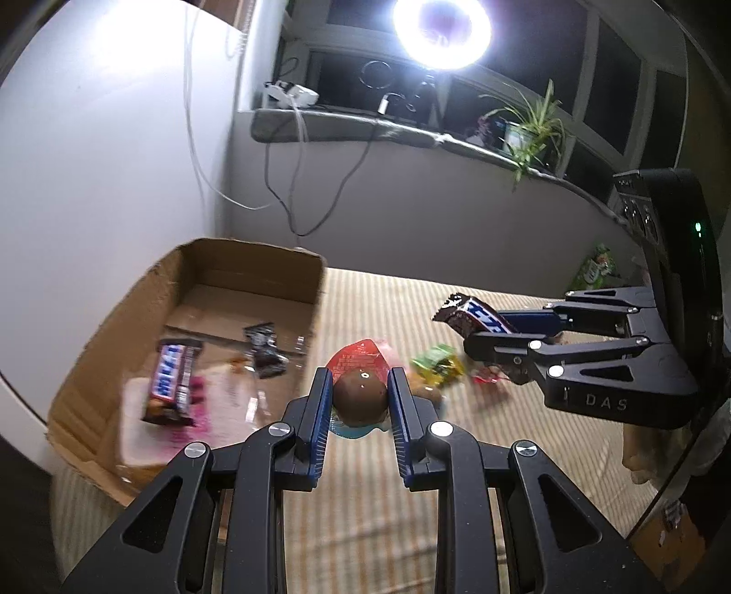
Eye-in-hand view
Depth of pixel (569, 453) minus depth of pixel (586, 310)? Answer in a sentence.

Seen from the camera, pixel (569, 453) lies further off than pixel (586, 310) by about 0.067 metres.

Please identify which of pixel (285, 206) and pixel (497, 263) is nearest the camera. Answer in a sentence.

Measured from the camera, the closer of pixel (285, 206) and pixel (497, 263) is pixel (285, 206).

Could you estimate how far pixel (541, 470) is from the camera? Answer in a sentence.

Pixel (541, 470) sits 0.055 metres from the camera.

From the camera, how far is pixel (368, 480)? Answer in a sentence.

Pixel (368, 480) lies at roughly 0.177 metres from the camera.

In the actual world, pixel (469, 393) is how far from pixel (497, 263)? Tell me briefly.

Straight-line distance, pixel (469, 393) to pixel (497, 263): 0.651 metres.

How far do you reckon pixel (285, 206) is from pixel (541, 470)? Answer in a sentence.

Measured point to point, pixel (285, 206) and pixel (541, 470) are 0.682 metres apart.

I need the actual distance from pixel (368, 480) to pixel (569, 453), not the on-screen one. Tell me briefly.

Straight-line distance, pixel (368, 480) to pixel (569, 453): 0.220 metres.

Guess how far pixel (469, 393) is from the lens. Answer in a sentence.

Pixel (469, 393) appears at a camera distance of 0.259 metres.

